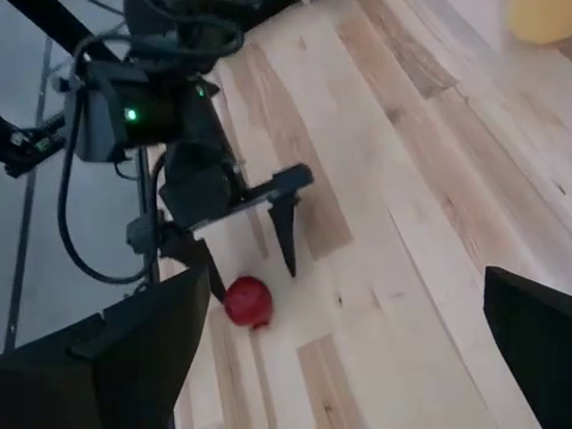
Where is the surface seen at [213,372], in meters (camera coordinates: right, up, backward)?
(-0.071, -0.157, -0.387)

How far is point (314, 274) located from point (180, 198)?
152mm

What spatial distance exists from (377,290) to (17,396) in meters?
0.33

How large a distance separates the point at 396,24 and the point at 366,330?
37.8 centimetres

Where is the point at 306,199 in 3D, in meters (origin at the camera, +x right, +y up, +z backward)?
(0.024, 0.016, -0.426)

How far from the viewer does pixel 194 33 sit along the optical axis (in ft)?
1.08

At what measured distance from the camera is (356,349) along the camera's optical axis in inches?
13.16

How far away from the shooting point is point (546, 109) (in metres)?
0.35

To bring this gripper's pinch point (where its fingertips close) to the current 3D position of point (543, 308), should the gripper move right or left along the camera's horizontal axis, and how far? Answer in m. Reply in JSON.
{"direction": "right", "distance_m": 0.037}

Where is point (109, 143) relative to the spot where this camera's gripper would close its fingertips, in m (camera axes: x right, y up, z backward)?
(-0.148, 0.071, -0.185)

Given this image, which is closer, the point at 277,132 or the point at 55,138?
the point at 277,132

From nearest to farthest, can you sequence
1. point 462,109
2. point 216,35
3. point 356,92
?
point 216,35 < point 462,109 < point 356,92

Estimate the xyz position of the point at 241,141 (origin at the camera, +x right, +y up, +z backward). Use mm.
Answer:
(-58, 96, -514)

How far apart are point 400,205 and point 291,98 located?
22.2cm

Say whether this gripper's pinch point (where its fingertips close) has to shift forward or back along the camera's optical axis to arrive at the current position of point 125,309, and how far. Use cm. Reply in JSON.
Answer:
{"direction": "back", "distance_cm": 3.0}

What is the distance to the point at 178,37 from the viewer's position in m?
0.33

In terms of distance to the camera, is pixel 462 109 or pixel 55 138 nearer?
pixel 462 109

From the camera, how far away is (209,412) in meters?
0.37

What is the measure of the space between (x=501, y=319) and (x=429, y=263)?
256mm

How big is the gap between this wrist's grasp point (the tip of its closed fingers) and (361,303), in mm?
255

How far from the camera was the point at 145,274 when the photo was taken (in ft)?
1.58

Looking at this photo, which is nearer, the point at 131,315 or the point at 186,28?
the point at 131,315

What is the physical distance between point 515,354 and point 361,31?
19.58 inches

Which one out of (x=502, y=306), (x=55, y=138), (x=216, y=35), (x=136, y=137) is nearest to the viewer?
(x=502, y=306)

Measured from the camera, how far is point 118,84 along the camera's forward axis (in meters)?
0.30

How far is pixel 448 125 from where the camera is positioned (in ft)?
1.26

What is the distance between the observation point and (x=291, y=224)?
366 millimetres
